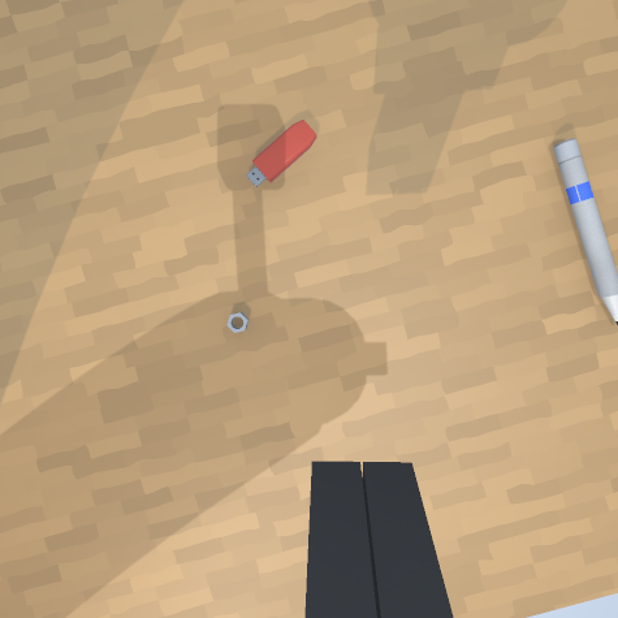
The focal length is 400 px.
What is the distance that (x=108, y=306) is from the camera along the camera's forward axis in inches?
8.40

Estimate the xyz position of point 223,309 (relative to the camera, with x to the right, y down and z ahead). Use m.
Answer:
(-0.045, 0.000, 0.213)

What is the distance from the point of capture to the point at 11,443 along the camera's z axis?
0.718 feet

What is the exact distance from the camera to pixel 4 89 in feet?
0.679

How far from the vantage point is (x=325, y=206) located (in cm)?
20.9

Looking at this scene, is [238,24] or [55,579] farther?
[55,579]

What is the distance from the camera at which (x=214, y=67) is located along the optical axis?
20.5cm

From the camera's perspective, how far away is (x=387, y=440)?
21.6cm

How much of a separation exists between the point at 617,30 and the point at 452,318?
0.173 metres

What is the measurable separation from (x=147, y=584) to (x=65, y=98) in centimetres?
26.4

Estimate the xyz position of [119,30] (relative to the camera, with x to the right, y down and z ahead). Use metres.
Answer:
(-0.099, -0.146, 0.204)

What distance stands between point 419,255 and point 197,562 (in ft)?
0.670

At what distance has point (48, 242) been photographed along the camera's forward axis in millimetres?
212

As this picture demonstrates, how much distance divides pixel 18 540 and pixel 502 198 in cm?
31.8

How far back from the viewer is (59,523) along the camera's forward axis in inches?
8.71

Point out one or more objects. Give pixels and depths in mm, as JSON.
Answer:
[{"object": "pen", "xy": [590, 227], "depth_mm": 198}, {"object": "plug", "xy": [282, 152], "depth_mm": 200}, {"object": "nut", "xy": [232, 325], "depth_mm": 209}]
